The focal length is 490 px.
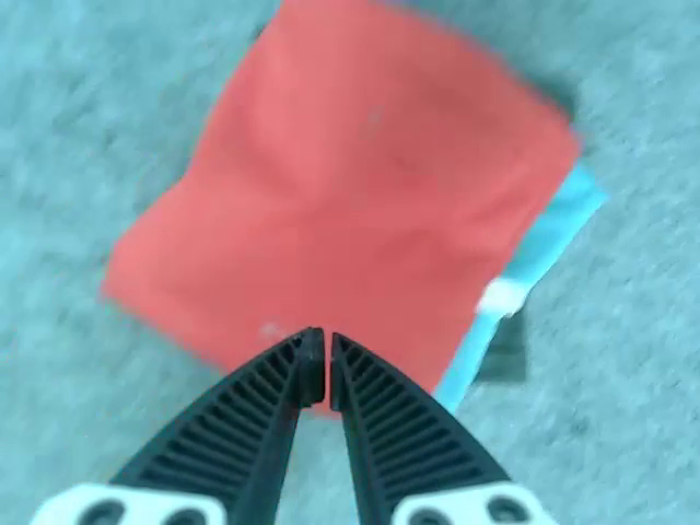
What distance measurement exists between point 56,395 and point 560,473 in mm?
285

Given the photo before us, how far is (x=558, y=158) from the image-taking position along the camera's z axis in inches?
8.11

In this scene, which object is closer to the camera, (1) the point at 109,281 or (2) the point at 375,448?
(2) the point at 375,448

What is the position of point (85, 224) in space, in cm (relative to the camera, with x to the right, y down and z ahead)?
(-13.4, -1.9, 24.1)

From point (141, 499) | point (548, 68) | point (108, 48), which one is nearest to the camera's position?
point (141, 499)

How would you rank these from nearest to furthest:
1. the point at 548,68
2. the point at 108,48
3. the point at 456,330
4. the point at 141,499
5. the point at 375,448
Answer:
the point at 141,499 < the point at 375,448 < the point at 456,330 < the point at 108,48 < the point at 548,68

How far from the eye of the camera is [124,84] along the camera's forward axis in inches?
9.19

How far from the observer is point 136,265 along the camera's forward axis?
7.93 inches

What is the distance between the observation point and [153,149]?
23.9 cm

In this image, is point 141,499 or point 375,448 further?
point 375,448

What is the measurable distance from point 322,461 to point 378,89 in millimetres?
199

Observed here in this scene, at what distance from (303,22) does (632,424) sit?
0.947 feet

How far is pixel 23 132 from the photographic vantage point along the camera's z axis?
0.757 feet

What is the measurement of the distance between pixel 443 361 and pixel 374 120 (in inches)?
3.91

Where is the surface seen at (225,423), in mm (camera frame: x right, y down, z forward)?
(-26, 31, 95)

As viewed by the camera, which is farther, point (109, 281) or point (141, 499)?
point (109, 281)

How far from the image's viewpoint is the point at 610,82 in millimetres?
265

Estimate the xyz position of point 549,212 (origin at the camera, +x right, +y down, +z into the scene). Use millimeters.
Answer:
(85, -23, 222)

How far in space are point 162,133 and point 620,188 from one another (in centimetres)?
24.4

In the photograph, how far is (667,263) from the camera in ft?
0.94

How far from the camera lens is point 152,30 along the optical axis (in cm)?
23.2

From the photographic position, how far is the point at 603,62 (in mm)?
263

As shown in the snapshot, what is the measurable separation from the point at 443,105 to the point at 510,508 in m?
0.16
